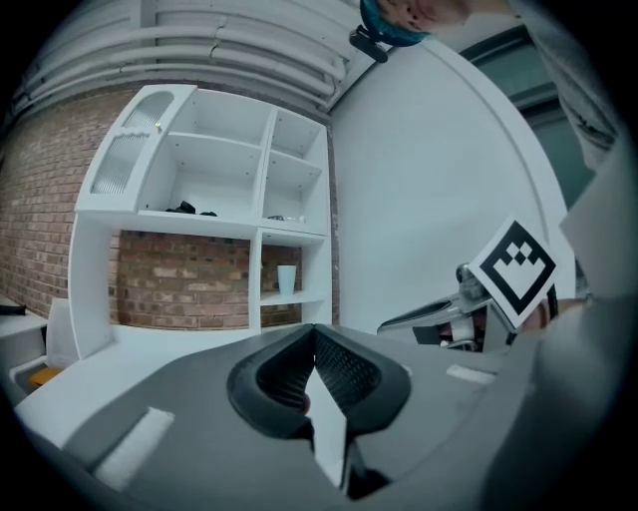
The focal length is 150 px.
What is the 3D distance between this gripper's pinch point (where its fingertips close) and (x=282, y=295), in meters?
0.506

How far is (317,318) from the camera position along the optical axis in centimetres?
64.2

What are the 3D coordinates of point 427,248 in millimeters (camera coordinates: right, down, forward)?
(479, -28, 570)

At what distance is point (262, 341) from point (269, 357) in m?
0.018

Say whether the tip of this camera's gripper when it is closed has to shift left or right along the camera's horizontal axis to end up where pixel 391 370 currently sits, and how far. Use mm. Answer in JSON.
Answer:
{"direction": "right", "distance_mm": 23}

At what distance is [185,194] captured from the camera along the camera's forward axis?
0.545 meters

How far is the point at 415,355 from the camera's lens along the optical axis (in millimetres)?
58

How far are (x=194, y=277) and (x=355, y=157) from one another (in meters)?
1.221

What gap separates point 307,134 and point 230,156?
45.5 cm

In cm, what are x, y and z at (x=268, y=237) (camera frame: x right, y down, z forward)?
(-19.2, -6.9, 57.3)

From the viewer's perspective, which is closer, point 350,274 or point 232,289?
point 232,289

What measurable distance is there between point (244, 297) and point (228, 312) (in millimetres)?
113

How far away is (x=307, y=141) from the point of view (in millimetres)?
764

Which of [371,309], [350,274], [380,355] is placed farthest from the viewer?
[350,274]

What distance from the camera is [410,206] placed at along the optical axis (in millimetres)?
635

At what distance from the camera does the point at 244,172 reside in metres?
0.630

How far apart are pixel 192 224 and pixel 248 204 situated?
0.317 meters

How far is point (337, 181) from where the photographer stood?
109.3 cm

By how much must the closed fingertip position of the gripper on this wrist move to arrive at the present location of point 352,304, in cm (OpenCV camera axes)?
(21.7, 27.3, 81.8)

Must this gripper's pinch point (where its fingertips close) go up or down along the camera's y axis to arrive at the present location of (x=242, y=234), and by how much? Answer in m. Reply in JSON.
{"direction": "up", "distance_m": 0.139}

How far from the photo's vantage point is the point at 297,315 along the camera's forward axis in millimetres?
863

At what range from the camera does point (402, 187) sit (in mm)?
665

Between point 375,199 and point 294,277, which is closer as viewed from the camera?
point 294,277

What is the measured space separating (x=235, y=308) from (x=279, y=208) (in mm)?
582

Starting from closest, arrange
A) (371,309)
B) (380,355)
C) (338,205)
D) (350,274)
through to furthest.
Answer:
(380,355) → (371,309) → (350,274) → (338,205)

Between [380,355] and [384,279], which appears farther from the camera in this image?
[384,279]

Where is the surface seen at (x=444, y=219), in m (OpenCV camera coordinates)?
(0.526, -0.147, 0.506)
